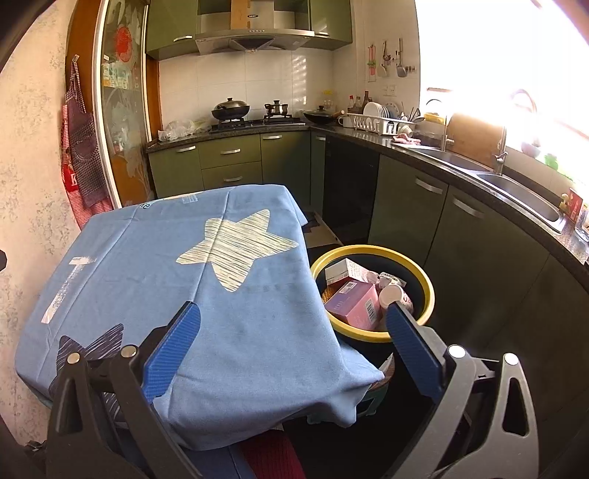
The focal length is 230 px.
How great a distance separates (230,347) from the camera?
0.758 feet

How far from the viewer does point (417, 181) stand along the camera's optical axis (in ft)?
2.400

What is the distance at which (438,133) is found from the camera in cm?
104.6

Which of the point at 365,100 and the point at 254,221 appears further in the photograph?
the point at 365,100

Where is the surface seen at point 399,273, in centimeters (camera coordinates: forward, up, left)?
(43.8, -6.9, -22.0)

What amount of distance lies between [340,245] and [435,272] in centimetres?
87.8

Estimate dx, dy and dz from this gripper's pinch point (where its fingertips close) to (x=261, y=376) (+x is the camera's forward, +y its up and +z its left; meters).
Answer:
(0.071, -0.103, 0.035)

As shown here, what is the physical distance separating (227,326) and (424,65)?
1.649 metres

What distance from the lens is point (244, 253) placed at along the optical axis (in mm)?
381

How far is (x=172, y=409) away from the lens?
0.507 feet

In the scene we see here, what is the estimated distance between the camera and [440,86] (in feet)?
2.963

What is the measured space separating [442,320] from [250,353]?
807 mm

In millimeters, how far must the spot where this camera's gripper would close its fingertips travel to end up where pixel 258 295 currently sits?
184

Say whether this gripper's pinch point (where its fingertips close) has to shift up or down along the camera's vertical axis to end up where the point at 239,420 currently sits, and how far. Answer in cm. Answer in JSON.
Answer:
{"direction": "down", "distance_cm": 13.8}

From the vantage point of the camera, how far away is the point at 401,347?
90 mm

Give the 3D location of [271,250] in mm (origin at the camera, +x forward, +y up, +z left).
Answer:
(387, -17, 40)

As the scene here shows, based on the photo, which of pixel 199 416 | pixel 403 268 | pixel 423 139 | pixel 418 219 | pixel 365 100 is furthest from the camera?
pixel 365 100

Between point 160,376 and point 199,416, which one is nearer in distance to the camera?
point 160,376

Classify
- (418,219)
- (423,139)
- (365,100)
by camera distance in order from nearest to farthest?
1. (418,219)
2. (423,139)
3. (365,100)

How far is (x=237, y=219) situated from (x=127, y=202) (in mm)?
1093

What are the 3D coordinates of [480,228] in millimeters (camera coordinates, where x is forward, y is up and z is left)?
(511, 36, -552)

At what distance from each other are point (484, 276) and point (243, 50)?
2353 millimetres

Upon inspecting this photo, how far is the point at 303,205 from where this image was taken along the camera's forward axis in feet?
6.516

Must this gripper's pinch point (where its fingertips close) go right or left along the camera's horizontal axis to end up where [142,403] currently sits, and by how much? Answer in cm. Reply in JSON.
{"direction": "left", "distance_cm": 4.6}

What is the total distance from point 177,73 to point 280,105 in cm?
107.5

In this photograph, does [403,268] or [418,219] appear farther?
[418,219]

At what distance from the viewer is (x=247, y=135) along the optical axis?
1559 millimetres
